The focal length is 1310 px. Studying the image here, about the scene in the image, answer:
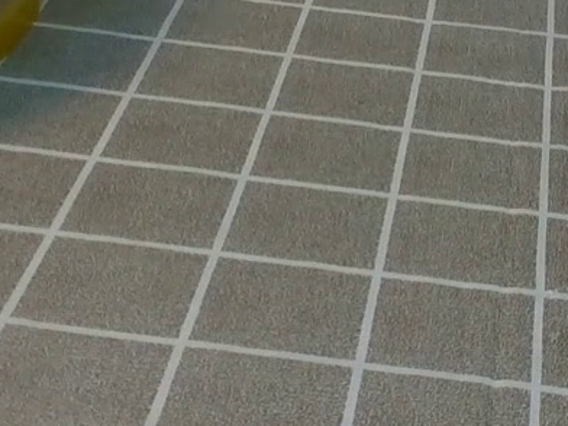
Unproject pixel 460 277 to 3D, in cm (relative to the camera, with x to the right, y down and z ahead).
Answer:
(5.2, 1.9, 38.3)

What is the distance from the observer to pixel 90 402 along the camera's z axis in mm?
342

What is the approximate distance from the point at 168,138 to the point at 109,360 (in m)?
0.11

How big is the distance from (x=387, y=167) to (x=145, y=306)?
0.330ft

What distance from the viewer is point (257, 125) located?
1.468 feet

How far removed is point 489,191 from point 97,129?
0.13 meters

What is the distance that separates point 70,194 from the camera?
1.359 ft

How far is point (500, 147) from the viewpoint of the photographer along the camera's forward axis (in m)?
0.44

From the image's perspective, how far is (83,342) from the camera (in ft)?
1.18

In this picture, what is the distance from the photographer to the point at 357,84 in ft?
1.54

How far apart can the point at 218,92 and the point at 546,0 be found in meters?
0.15

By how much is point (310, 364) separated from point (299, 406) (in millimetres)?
16

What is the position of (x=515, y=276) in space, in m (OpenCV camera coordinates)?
(0.068, 0.019, 0.385)

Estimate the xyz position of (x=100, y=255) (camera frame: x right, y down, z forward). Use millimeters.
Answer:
(-53, 12, 390)

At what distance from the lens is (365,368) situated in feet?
1.15

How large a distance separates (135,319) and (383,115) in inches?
5.15

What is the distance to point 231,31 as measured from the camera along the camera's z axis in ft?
1.64

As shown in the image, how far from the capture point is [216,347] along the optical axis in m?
0.36
